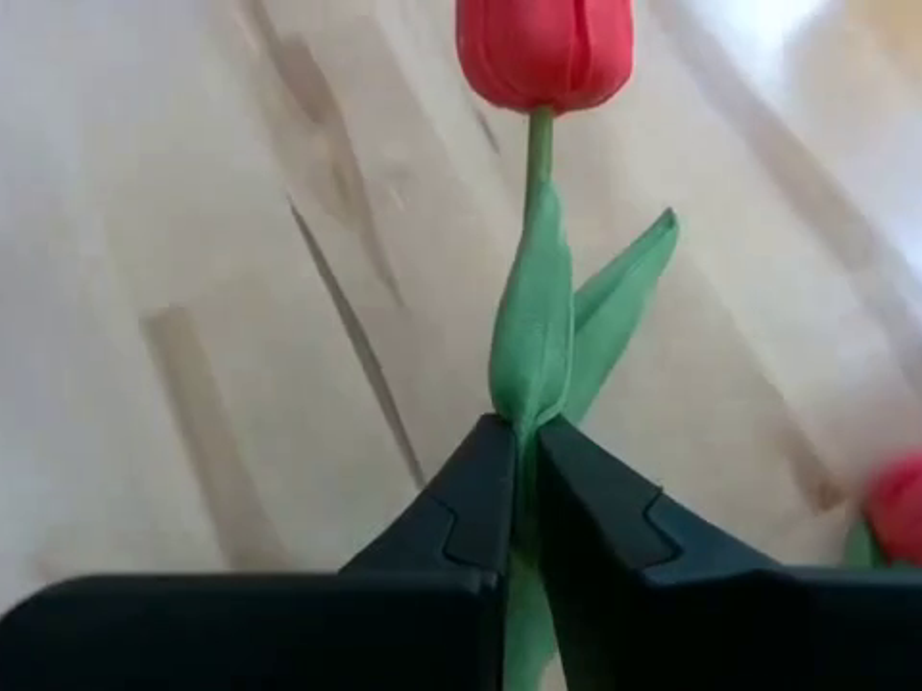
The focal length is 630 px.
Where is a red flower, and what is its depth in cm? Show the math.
Pixel: (546, 48)
Endpoints: (460, 57), (632, 57)
Size in pixels = 632 − 460 = 172 px
Real size ≈ 3.1 cm
Depth = focal length × real size / size in pixels = 630 × 3.1 / 172 = 11.4 cm
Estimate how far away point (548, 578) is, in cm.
9.0
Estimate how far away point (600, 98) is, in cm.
11.4
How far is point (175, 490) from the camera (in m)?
0.137
